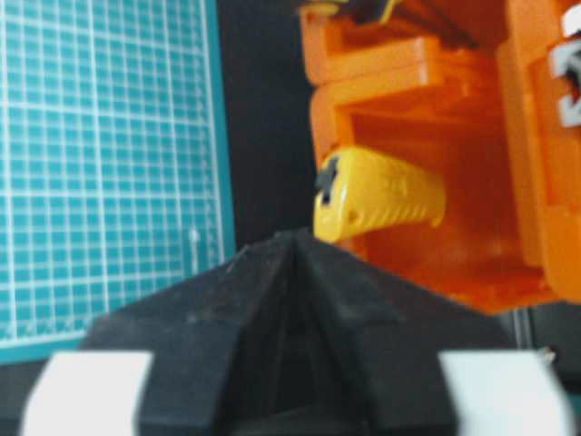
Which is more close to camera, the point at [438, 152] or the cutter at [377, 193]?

The closer one is the cutter at [377, 193].

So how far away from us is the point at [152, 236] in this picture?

Its depth is about 35.8 centimeters.

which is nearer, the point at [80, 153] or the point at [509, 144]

The nearer one is the point at [509, 144].

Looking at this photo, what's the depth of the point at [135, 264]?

I'd say 35.0 centimeters.

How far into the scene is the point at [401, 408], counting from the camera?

It's roughly 7.8 centimeters from the lens.

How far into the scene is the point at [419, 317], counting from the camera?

Somewhere near 8.8 centimeters.

